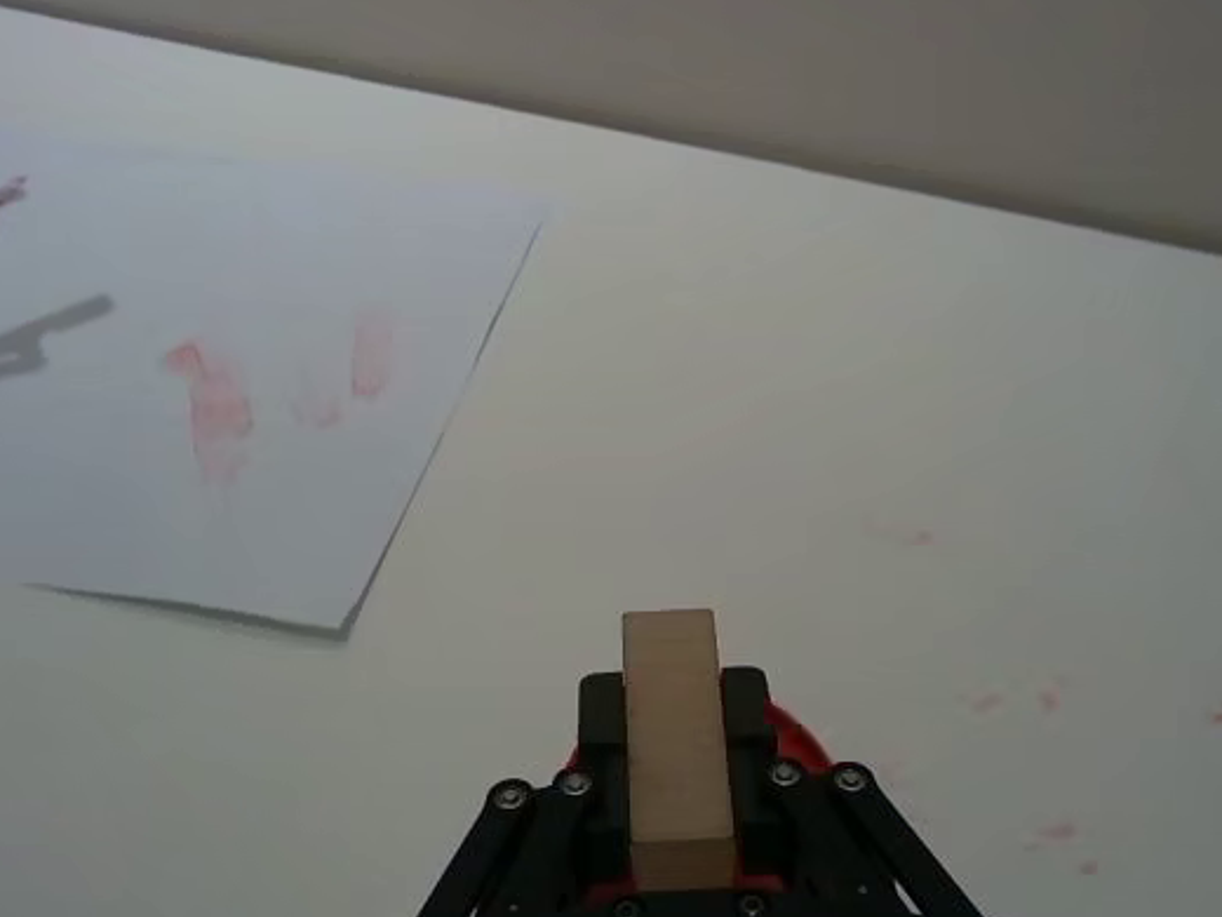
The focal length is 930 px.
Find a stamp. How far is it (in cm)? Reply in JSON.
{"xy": [673, 746], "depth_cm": 15.5}
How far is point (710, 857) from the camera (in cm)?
14.6
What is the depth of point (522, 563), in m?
0.252
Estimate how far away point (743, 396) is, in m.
0.301
